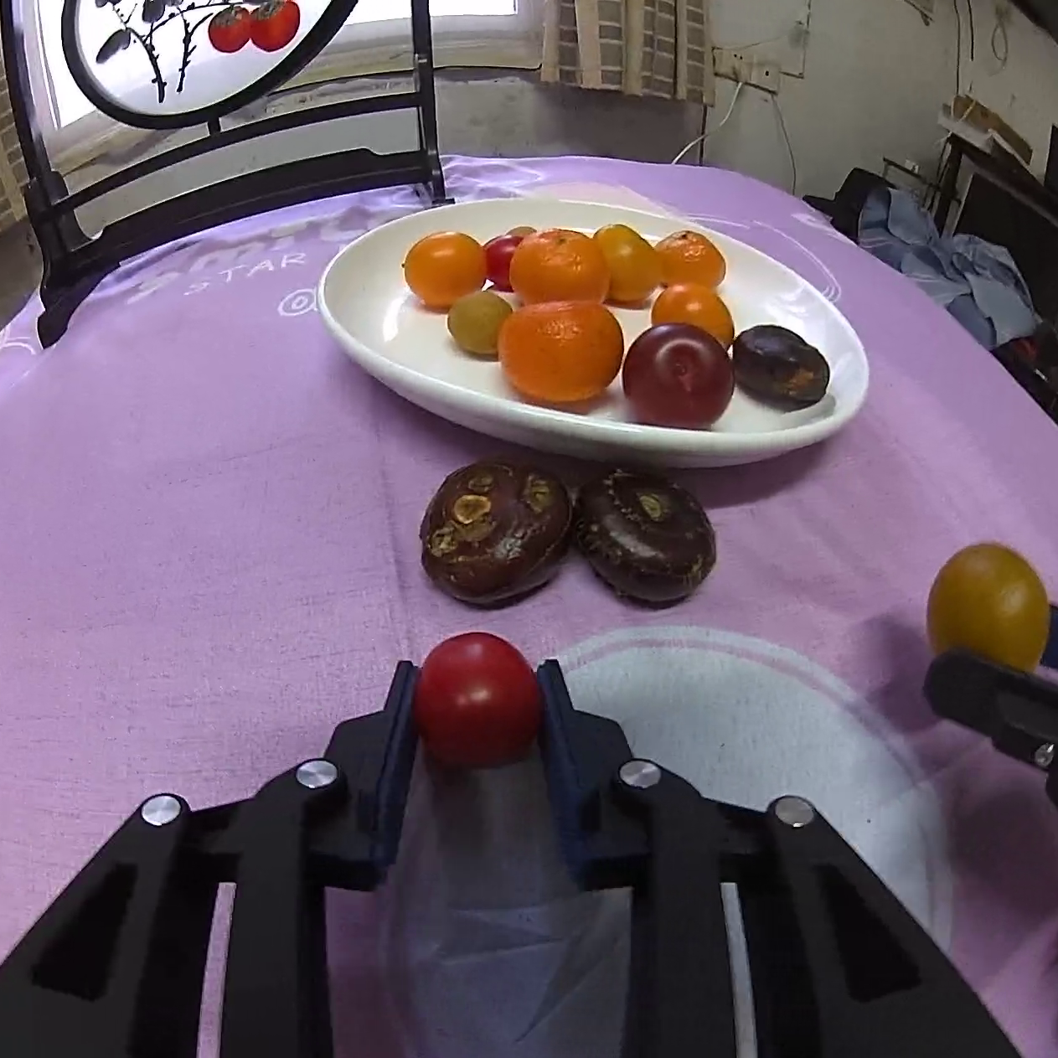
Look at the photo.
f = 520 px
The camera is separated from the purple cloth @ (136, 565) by 15 centimetres.
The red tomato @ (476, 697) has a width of 3 centimetres.
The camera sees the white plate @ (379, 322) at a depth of 21 centimetres.
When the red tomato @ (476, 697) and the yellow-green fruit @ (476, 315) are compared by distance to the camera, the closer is the red tomato.
